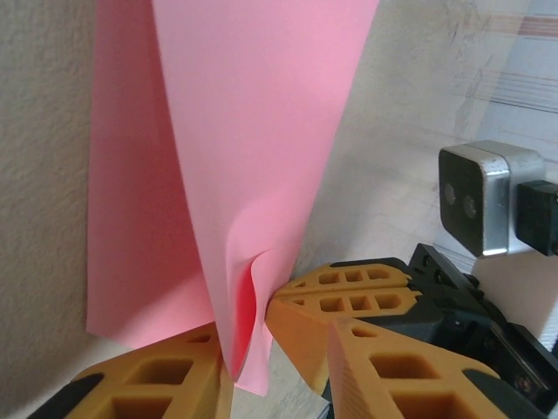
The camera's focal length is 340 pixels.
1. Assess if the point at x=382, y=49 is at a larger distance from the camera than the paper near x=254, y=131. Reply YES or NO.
YES
